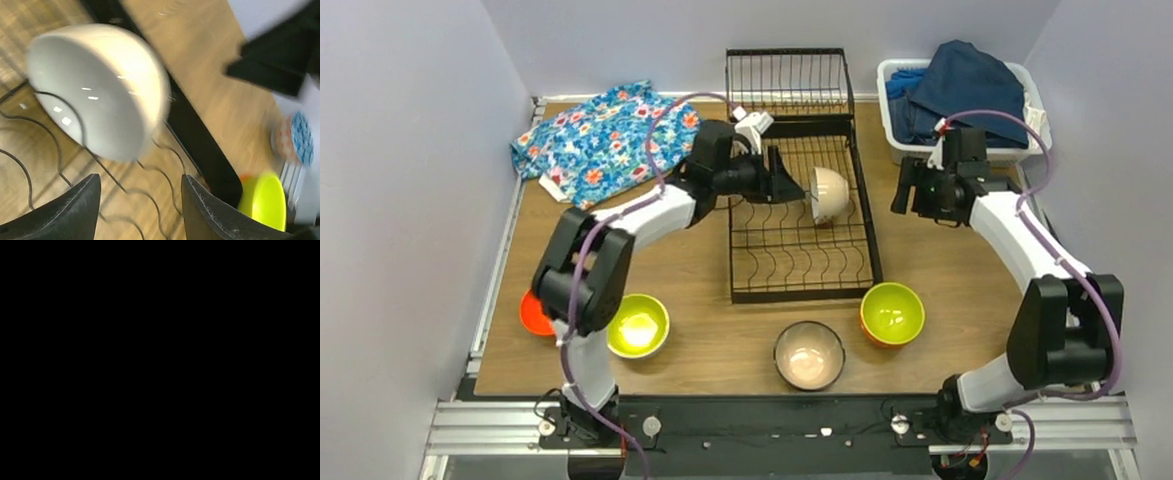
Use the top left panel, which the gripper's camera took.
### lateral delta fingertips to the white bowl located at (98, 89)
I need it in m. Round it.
0.03 to the left

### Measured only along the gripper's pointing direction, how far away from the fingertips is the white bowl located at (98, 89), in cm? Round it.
7

